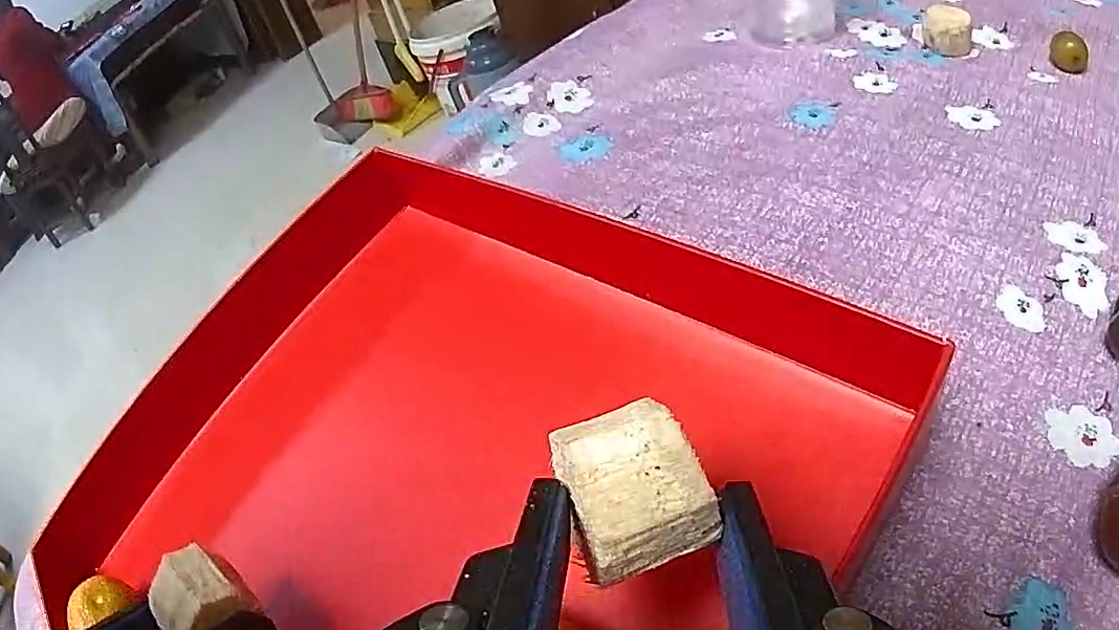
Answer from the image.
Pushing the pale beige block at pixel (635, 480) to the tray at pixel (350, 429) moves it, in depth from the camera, farther
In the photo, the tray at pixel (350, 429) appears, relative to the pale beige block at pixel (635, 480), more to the left.
